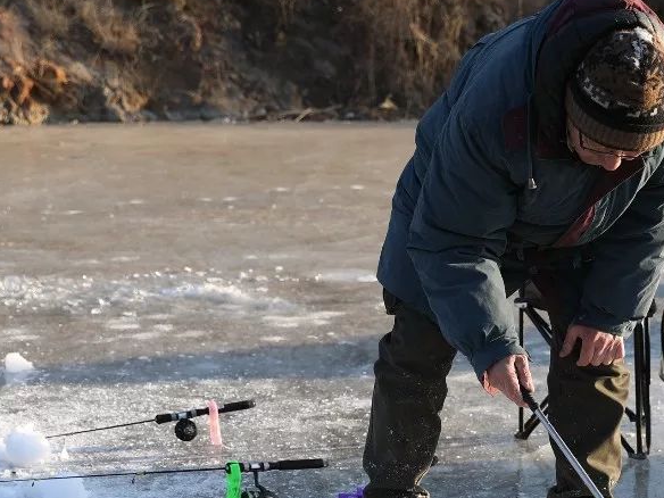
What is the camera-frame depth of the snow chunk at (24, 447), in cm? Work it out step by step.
Edge pixels: (3, 447), (51, 447)
Real span across the view ≈ 15.5 cm
Span in the image = 51 - 3 = 48 px
Focal length ≈ 1480 px
Distance = focal length · real span / span in the image = 1480 · 15.5 / 48 = 477.9 cm
